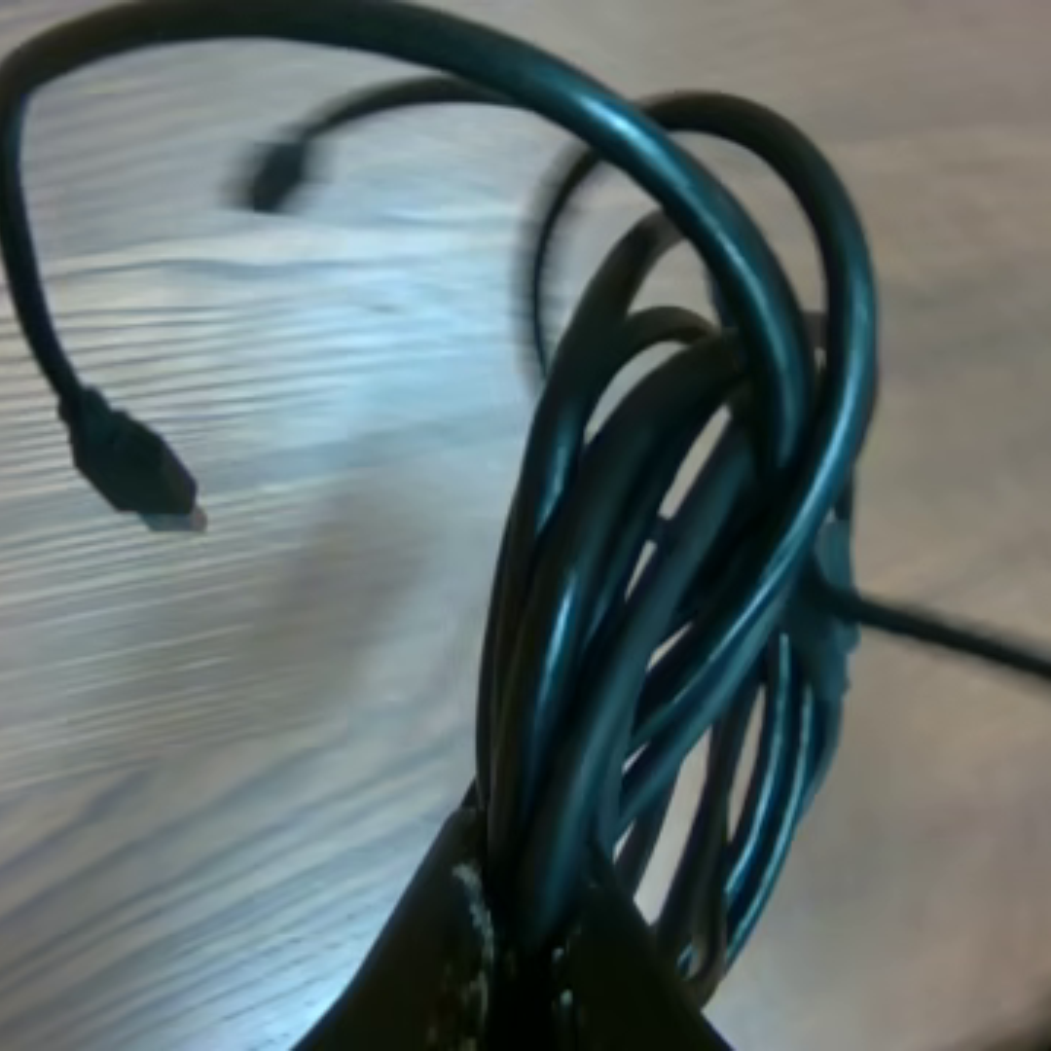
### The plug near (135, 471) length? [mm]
56

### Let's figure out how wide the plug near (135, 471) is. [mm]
25

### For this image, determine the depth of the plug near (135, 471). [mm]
303

